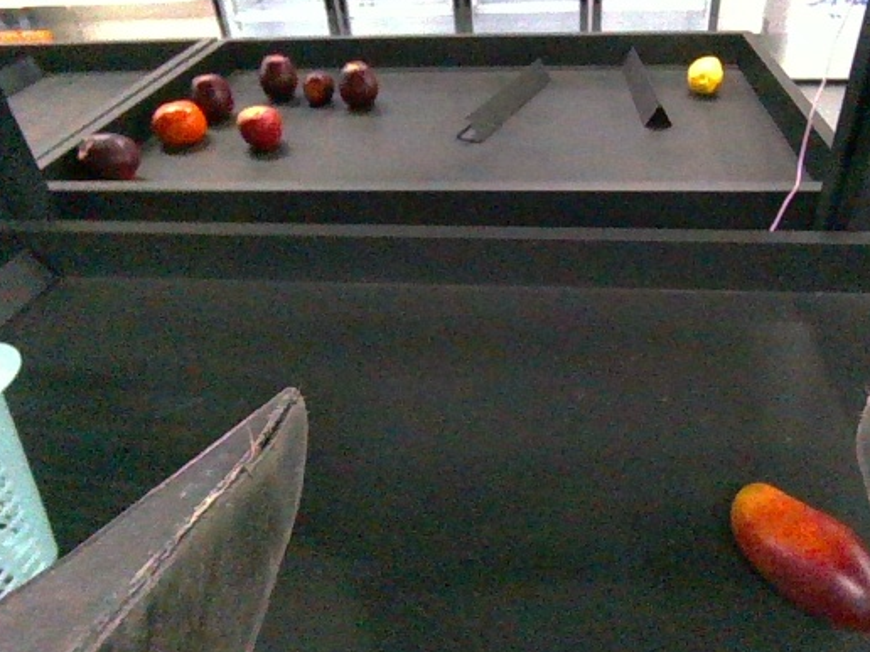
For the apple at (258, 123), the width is 2.7 inches.
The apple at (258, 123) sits 45.1 inches from the camera.
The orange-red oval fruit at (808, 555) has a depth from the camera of 18.5 inches.
